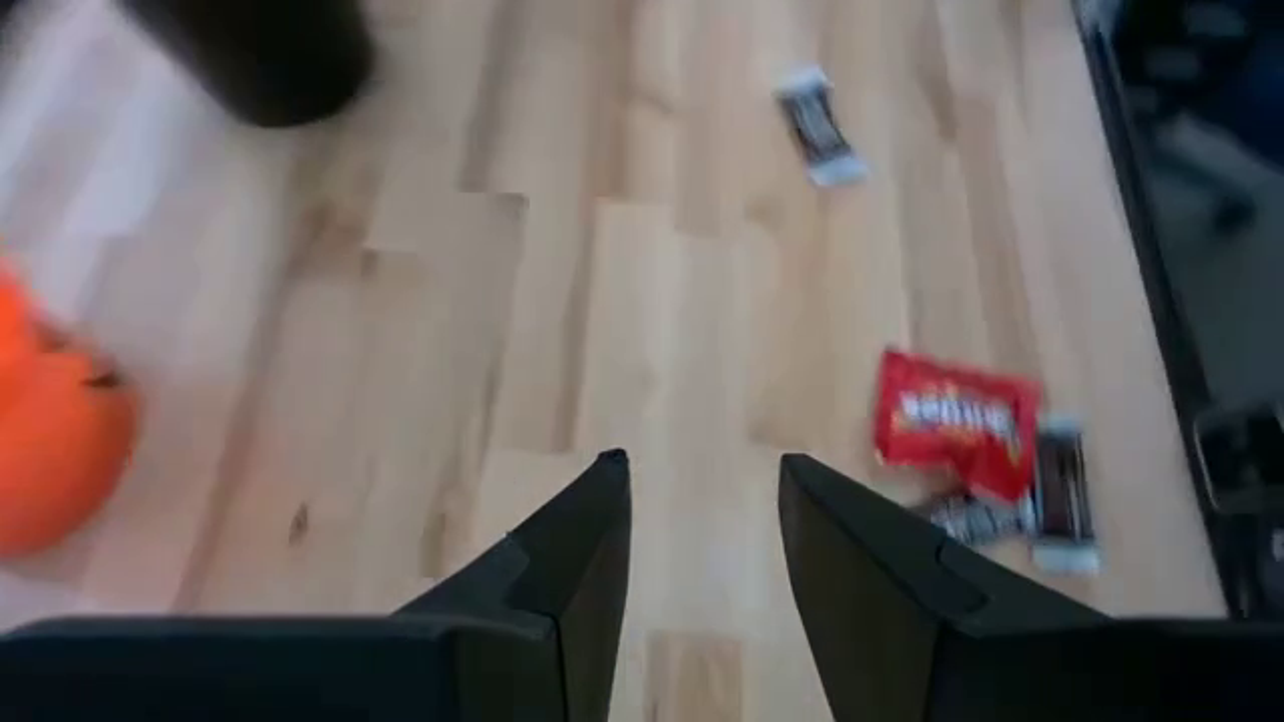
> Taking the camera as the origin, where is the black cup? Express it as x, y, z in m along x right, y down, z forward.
(-0.201, -0.171, 0.350)
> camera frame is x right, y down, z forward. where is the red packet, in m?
(0.155, 0.023, 0.325)
